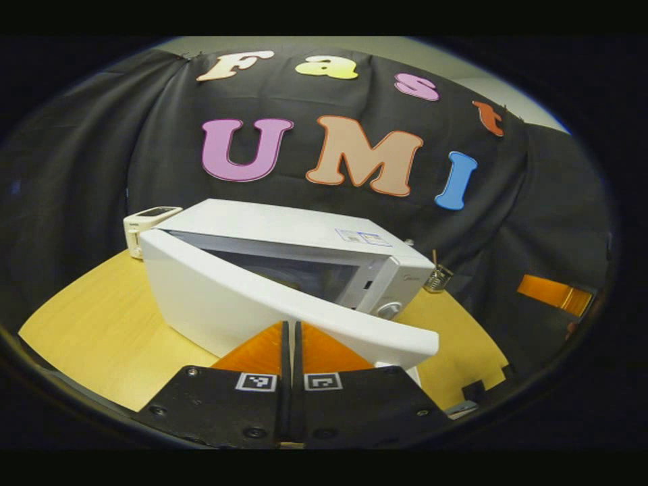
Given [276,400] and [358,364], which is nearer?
[276,400]

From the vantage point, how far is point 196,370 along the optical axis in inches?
2.58

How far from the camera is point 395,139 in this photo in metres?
0.598

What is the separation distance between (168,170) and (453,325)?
1116 millimetres

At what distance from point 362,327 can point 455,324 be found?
0.577m

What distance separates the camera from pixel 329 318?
14.4 centimetres

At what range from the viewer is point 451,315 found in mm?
568

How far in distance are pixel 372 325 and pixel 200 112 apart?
0.856 metres

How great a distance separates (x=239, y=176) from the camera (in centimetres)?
65.2

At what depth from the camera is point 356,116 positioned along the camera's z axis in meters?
0.597

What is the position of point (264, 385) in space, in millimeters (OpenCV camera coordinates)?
(-21, 66, 66)

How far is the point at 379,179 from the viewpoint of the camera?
25.80 inches

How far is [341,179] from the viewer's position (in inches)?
26.58

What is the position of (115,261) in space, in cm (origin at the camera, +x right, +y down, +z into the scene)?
(-60.3, 6.3, 40.8)

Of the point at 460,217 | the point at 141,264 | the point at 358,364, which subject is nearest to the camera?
the point at 358,364

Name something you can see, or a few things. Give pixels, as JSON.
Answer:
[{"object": "small white appliance", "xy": [150, 222]}, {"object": "wooden table", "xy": [109, 324]}, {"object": "white microwave", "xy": [292, 233]}]

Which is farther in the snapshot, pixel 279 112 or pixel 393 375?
pixel 279 112

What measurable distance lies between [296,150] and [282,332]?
662 mm
